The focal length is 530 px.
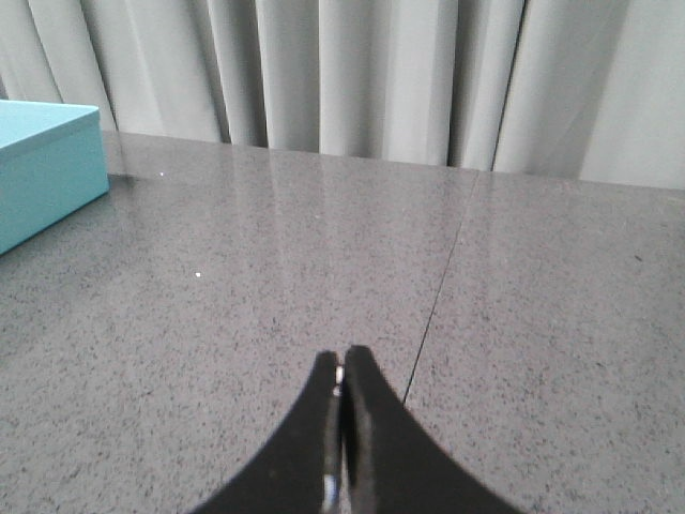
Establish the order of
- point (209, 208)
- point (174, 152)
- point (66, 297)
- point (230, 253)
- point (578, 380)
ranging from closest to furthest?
point (578, 380)
point (66, 297)
point (230, 253)
point (209, 208)
point (174, 152)

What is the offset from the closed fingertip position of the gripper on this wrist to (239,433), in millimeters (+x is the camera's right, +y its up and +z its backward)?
(-65, -85, -211)

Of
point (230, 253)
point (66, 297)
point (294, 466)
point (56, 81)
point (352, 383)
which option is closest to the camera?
point (294, 466)

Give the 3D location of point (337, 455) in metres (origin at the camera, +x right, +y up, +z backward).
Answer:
(0.000, -0.029, -0.074)

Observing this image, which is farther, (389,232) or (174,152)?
(174,152)

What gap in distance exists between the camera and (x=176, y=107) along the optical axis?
820mm

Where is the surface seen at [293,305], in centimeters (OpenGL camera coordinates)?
(-3.8, -5.1, -44.4)

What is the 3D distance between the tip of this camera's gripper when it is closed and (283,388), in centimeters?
25.6

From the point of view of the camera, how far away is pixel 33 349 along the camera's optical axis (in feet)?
1.31

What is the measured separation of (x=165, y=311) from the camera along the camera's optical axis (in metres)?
0.44

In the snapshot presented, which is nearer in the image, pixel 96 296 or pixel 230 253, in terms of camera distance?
pixel 96 296

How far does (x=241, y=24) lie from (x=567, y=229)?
51.4cm

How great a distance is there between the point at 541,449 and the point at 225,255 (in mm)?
328

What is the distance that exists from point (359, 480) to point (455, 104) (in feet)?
2.21

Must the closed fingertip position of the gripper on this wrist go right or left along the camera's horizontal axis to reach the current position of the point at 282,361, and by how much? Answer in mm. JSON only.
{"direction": "left", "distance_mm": 45}

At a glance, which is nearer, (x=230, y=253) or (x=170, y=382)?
(x=170, y=382)

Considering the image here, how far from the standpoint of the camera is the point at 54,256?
0.52 meters

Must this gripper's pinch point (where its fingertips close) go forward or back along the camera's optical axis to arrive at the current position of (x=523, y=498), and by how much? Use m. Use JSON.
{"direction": "forward", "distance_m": 0.170}

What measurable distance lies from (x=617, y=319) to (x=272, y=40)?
1.820 ft

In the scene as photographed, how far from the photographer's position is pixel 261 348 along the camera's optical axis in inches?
15.62

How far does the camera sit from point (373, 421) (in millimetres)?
83

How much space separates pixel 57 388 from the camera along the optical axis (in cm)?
36.4

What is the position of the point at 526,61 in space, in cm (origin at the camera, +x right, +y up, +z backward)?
(22.2, 21.8, -63.2)

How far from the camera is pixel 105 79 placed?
850mm

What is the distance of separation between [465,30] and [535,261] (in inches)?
12.63

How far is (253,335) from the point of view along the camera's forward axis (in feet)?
1.34

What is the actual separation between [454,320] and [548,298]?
3.56 inches
